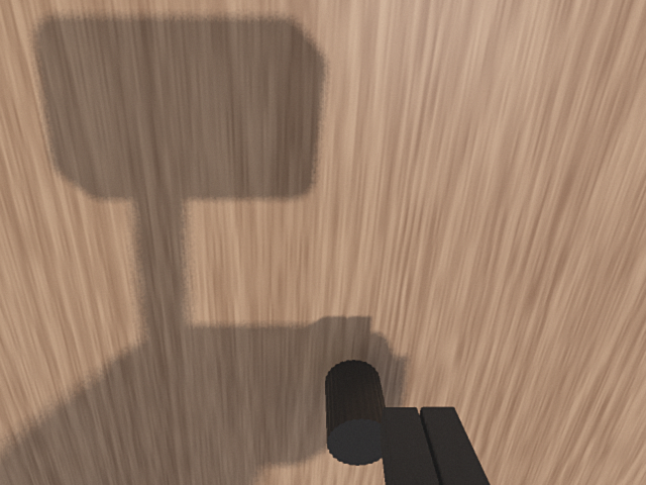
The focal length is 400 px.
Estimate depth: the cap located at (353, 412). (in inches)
4.6 inches
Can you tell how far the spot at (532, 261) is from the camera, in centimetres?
12.3 centimetres
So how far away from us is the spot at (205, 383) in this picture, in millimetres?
140 millimetres
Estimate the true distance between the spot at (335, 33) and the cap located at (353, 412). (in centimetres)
10.3 centimetres
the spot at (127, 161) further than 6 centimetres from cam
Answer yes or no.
yes
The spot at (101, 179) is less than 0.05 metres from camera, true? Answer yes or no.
no
